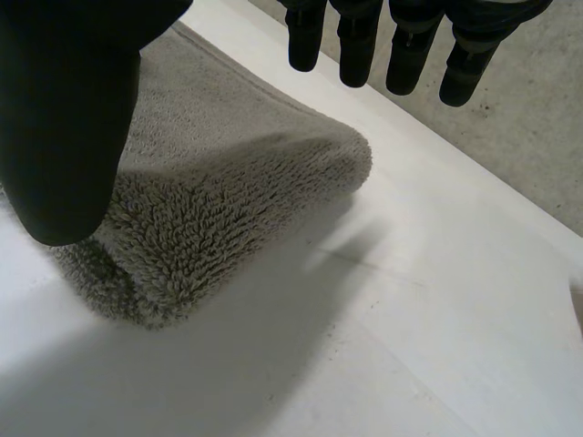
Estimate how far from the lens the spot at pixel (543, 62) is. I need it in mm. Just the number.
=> 533
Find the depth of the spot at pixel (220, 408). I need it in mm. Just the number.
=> 122
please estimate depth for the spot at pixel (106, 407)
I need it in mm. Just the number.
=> 106
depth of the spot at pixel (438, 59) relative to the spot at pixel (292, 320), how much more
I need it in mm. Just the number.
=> 442
